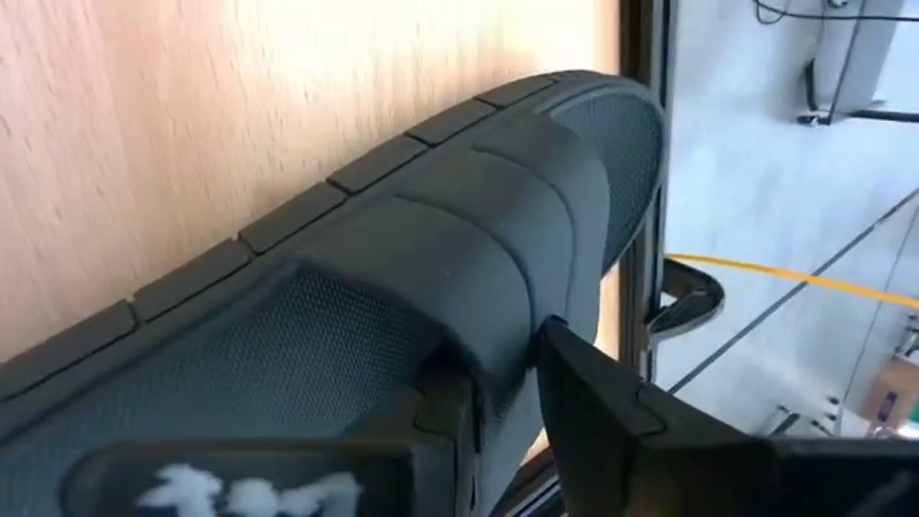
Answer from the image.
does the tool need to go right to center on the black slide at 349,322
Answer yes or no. no
